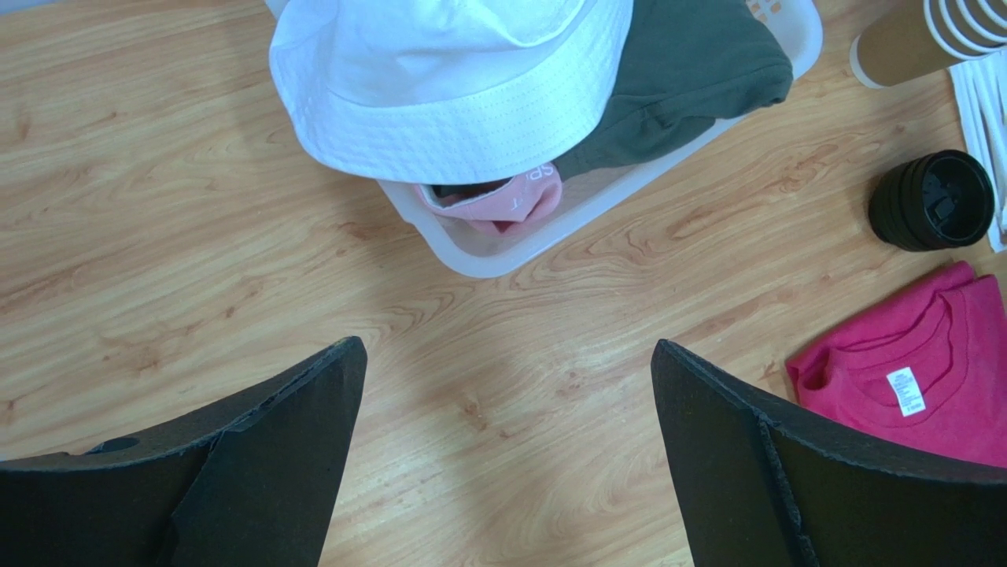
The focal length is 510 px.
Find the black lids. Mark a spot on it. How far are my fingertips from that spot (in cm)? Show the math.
Where the fingertips would meet: at (508, 353), depth: about 14.9 cm
Black lids: at (934, 198), depth: about 48.5 cm
Forward = object depth - fingertip depth = 48.5 - 14.9 = 33.6 cm
Right of the fingertips: about 40.7 cm
Down from the fingertips: about -10.5 cm
Total distance = sqrt(forward^2 + right^2 + down^2) = sqrt(33.6^2 + 40.7^2 + (-10.5)^2) = 53.8 cm
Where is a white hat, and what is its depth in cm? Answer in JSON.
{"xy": [450, 72], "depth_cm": 26.4}
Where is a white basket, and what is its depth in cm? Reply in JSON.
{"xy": [508, 250], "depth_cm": 33.7}
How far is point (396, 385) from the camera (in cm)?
42.0
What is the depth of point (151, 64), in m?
0.396
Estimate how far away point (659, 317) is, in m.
0.467
